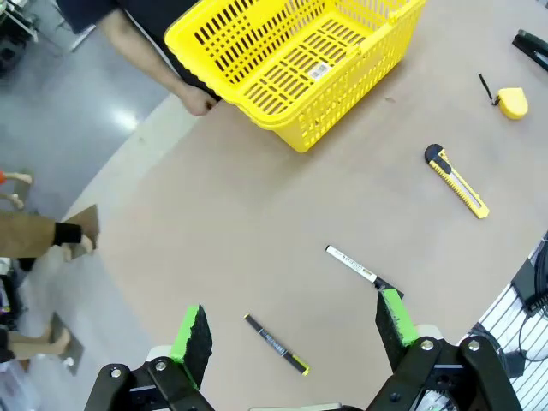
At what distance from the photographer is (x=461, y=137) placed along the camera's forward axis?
1.445ft

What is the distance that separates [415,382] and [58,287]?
7.472ft

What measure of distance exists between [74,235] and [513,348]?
2.047 metres

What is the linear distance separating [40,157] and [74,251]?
1.079 meters

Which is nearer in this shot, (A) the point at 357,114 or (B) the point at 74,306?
(A) the point at 357,114

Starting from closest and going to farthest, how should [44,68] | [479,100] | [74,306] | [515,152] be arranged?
[515,152]
[479,100]
[74,306]
[44,68]

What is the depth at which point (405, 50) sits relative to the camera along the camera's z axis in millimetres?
456

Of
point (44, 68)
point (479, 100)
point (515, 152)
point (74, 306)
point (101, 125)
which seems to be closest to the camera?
point (515, 152)

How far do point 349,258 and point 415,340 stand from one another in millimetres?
367

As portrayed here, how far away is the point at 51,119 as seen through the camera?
2.154m

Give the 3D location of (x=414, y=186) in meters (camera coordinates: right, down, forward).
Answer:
(0.220, -0.034, 0.447)

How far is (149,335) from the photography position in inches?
20.08

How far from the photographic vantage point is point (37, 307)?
1.747 m

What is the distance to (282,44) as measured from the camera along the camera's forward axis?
0.538 metres

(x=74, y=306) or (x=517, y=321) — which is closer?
(x=517, y=321)

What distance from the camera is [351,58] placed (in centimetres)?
30.8

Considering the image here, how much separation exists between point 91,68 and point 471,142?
2783mm

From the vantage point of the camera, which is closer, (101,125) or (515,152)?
(515,152)

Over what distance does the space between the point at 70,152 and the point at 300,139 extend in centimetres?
222.6

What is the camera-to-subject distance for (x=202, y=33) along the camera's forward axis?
41.9cm

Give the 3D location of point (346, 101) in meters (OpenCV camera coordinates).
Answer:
(0.107, -0.157, 0.428)

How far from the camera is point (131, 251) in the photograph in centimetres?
55.3

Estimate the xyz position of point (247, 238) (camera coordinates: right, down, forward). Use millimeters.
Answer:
(-41, 49, 498)
